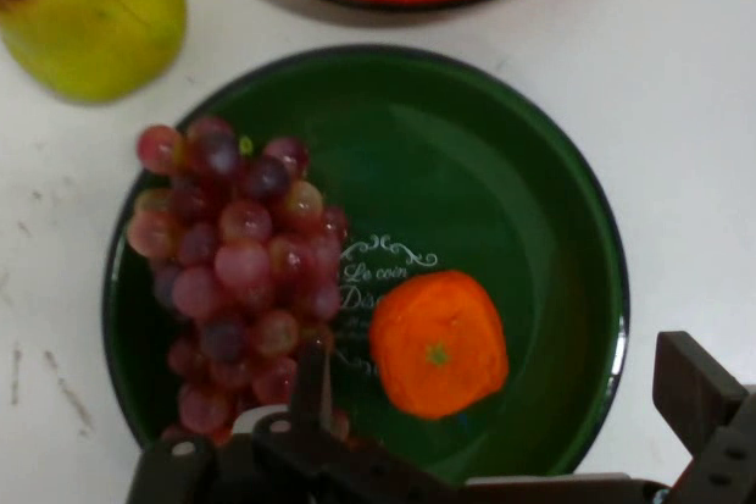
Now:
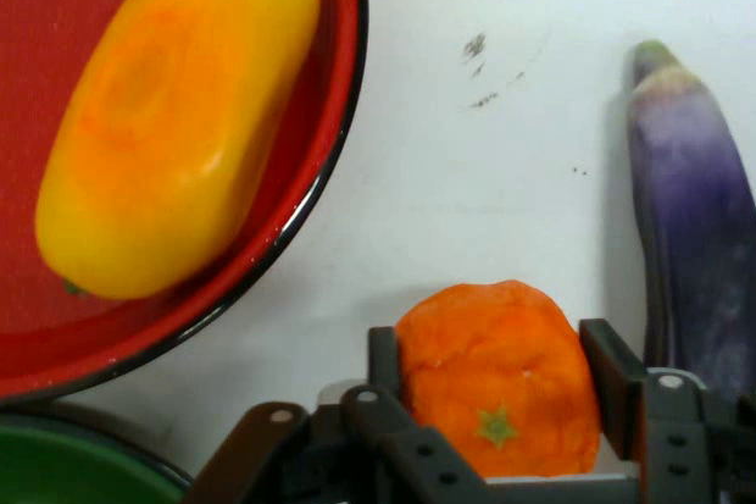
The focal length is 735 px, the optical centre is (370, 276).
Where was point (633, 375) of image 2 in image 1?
on the gripper
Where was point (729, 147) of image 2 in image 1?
out of view
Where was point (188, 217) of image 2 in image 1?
out of view
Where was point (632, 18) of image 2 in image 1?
out of view
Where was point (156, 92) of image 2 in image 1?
out of view
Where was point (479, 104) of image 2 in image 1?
out of view
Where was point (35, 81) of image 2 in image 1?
out of view
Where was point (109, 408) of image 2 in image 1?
[455, 54]
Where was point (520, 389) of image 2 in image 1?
out of view
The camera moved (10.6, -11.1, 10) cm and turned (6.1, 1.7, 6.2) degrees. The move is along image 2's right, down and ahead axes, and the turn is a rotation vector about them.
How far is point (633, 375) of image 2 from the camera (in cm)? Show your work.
In image 1: it moves with the camera, so can't triangulate
Estimated depth: about 15.5 cm
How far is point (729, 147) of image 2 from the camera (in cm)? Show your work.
In image 1: out of view, so can't triangulate
Estimated depth: about 23.1 cm
